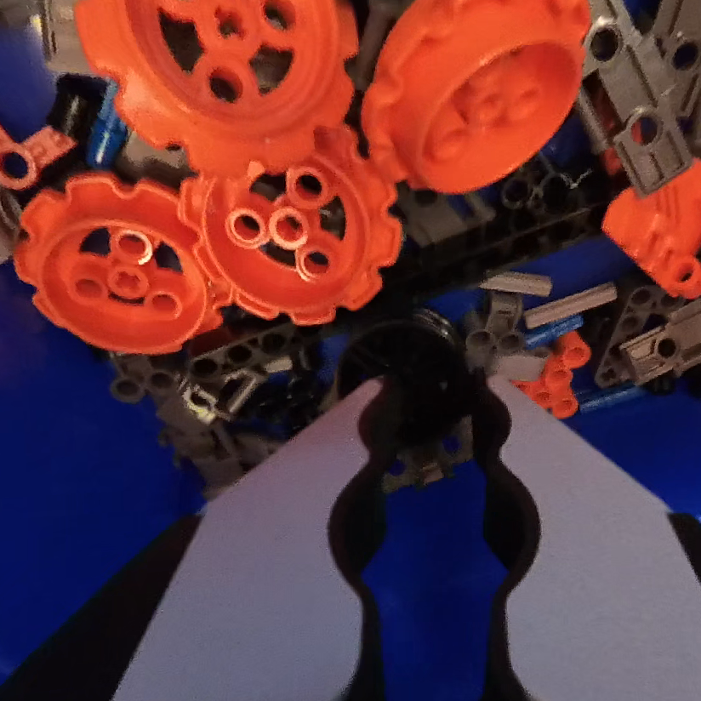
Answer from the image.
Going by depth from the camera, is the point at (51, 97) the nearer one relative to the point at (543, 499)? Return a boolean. False
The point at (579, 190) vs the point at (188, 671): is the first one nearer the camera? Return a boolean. False
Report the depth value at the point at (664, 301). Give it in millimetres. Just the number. 165
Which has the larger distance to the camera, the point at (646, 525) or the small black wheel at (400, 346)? small black wheel at (400, 346)
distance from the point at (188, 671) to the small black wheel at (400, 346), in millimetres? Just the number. 89
